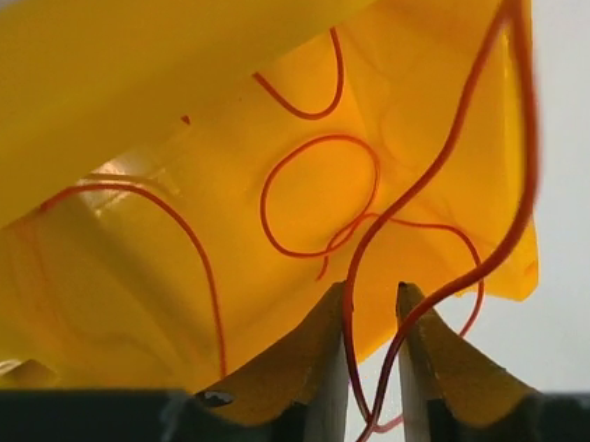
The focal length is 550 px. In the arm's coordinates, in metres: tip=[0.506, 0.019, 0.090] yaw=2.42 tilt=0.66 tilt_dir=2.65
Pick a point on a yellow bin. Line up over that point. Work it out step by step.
Yellow bin: at (112, 94)
Spot straight below the gripper: (253, 180)
Error right in the image ≈ -0.045 m
Error up in the image ≈ 0.078 m
Image right, in the arm's axes = (cos(yaw), sin(yaw)) = (cos(2.42), sin(2.42)) = (-0.751, 0.661)
Image up, in the arm's axes = (-sin(yaw), cos(yaw)) = (-0.661, -0.751)
Move = error right × image right + error up × image up = -0.045 × (-0.751, 0.661) + 0.078 × (-0.661, -0.751) = (-0.018, -0.088) m
New position = tip + move = (0.506, 0.019) + (-0.018, -0.088) = (0.488, -0.069) m
Distance to move = √((-0.018)² + (-0.088)²) = 0.090 m
Lined up before moving (within 0.02 m)? 0.090 ≥ 0.02, so no
